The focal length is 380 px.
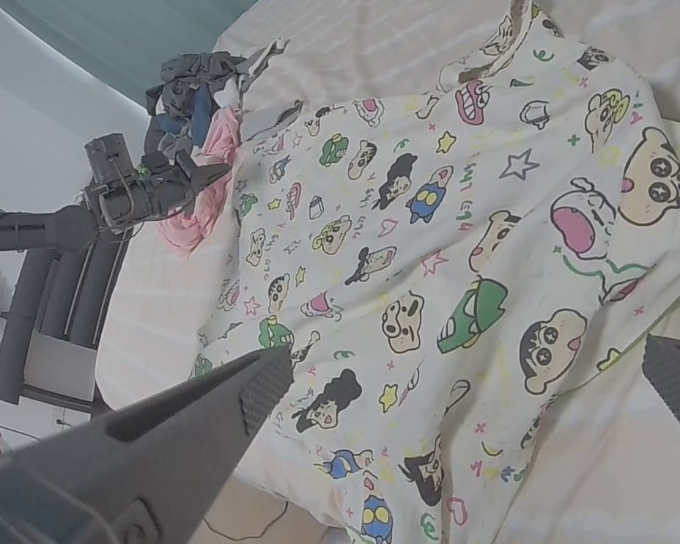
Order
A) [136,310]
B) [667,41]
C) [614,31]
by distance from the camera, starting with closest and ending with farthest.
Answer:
[667,41]
[614,31]
[136,310]

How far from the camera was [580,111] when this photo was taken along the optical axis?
0.660 feet

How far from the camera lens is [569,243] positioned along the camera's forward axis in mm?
199

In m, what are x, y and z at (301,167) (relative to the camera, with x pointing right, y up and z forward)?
(-0.055, 0.137, 0.513)

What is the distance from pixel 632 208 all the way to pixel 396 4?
0.530 meters

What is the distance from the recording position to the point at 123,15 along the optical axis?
1.785m

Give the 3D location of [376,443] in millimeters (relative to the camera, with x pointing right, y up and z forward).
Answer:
(23, -137, 308)

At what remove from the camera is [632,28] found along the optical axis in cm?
20.1

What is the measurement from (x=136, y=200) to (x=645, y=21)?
59.7 centimetres

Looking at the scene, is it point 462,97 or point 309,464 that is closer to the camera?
point 462,97

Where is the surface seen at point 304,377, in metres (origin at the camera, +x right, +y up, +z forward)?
(-0.037, -0.105, 0.399)

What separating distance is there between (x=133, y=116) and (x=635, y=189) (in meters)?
3.111

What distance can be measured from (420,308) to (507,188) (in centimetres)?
11.2

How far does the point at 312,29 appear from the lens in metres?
0.733

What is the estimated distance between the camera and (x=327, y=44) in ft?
2.079

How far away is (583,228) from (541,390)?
0.099 metres

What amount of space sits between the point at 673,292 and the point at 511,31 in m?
0.282

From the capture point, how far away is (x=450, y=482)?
0.247m

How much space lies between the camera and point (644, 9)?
0.191 meters

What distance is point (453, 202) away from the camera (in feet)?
0.939

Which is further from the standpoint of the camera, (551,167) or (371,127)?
(371,127)

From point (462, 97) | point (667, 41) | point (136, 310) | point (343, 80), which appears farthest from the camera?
point (136, 310)

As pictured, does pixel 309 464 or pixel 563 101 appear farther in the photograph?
pixel 309 464
